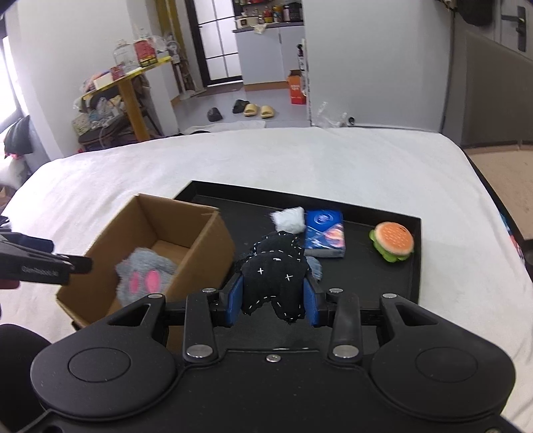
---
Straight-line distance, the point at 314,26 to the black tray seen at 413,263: 140 centimetres.
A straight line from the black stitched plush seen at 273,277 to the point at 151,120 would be 185 centimetres long.
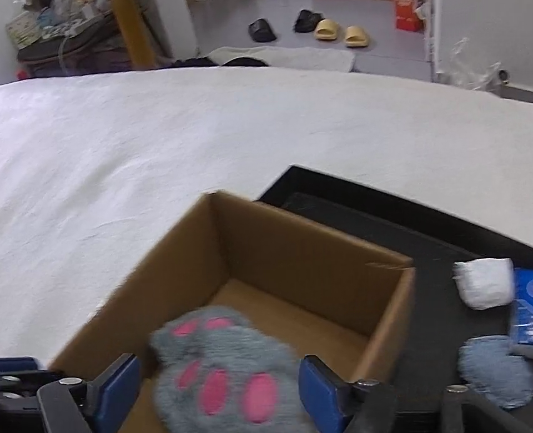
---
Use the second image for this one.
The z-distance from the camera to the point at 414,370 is 28 centimetres.
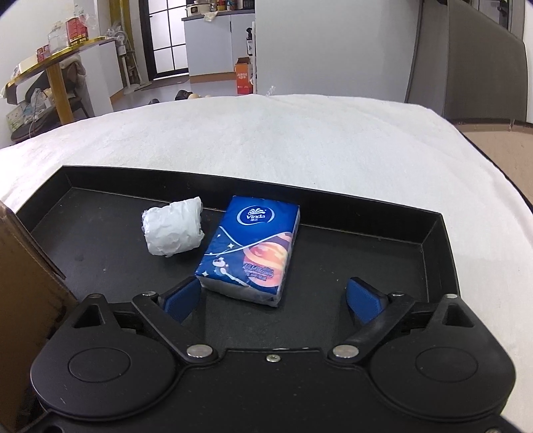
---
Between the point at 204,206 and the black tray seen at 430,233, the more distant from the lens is the point at 204,206.
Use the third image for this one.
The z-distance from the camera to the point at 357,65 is 111 centimetres.
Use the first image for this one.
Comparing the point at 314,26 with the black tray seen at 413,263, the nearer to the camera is the black tray seen at 413,263.
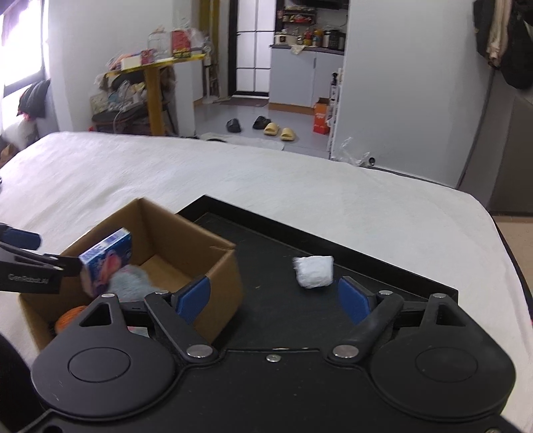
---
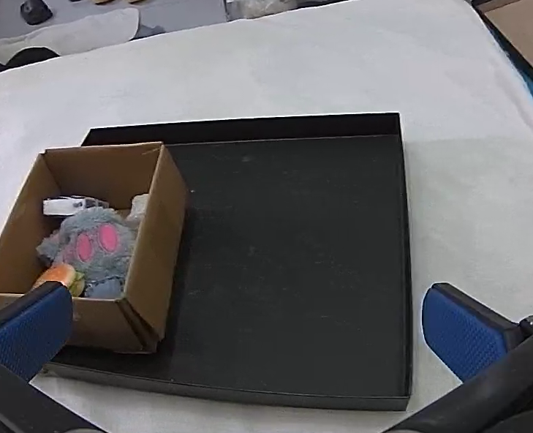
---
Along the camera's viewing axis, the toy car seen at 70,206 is 54 centimetres out.
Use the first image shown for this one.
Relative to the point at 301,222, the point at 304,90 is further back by 152 centimetres.
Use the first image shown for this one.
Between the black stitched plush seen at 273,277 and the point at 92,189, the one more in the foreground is the black stitched plush seen at 273,277.
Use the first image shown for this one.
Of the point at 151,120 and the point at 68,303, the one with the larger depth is the point at 151,120.
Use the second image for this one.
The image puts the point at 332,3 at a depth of 227 centimetres.
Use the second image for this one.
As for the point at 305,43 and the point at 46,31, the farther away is the point at 305,43.
